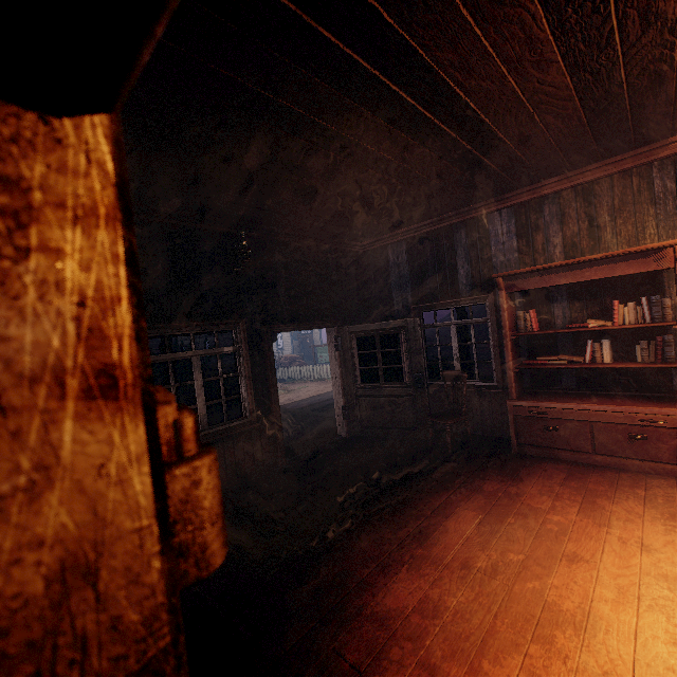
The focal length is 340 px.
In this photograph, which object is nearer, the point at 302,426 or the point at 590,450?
the point at 590,450

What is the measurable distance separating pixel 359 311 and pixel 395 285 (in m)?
0.94

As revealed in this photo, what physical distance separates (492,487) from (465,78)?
421cm

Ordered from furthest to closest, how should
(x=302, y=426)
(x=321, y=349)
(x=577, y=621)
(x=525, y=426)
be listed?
(x=321, y=349) → (x=302, y=426) → (x=525, y=426) → (x=577, y=621)

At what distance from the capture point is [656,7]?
2.20 meters

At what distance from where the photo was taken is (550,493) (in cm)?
384

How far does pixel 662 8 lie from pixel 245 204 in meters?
4.16

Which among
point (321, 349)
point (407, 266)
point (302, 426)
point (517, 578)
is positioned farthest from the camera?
point (321, 349)

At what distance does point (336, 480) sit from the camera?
189 inches

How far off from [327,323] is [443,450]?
2999 mm

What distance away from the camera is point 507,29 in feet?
7.33

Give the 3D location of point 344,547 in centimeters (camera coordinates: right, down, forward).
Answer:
(6, 203, 329)

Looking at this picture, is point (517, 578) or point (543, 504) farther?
point (543, 504)

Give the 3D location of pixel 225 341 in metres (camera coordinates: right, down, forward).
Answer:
(-11.16, 0.26, 33.53)

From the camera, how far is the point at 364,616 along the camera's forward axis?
247 cm

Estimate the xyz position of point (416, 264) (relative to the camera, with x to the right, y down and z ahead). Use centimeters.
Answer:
(151, -143, 659)

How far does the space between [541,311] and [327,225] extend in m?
3.72

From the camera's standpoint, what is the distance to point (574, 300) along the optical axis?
16.1 ft

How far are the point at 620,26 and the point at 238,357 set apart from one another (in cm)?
507

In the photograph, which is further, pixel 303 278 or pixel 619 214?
pixel 303 278

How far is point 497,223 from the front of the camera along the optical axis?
18.1 feet

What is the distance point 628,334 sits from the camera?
4.53 meters

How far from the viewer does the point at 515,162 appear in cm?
424
